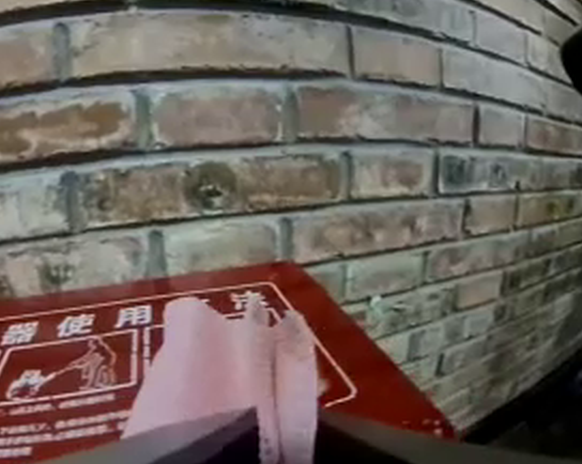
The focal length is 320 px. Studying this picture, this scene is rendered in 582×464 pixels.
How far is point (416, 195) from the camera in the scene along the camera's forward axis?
35.9 centimetres

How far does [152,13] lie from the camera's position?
218mm

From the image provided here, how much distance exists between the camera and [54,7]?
7.34 inches

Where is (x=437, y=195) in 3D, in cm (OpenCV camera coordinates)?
(17.5, -4.5, 37.2)

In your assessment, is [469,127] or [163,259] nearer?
[163,259]

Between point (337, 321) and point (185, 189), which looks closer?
point (337, 321)

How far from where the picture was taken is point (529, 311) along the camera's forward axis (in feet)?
1.816

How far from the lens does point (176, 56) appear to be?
23.4 centimetres

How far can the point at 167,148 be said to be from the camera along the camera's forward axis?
0.815 ft

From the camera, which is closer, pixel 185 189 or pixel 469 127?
pixel 185 189

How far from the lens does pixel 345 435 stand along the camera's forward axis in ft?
0.268

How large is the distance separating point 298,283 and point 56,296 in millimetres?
190

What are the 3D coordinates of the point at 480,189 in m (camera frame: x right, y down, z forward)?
(0.251, -0.059, 0.401)

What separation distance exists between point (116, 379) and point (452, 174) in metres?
0.396

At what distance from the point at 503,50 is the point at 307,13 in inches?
11.43

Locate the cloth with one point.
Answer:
(238,379)

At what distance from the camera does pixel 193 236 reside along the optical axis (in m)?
0.274

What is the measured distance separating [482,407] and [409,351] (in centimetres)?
35.5
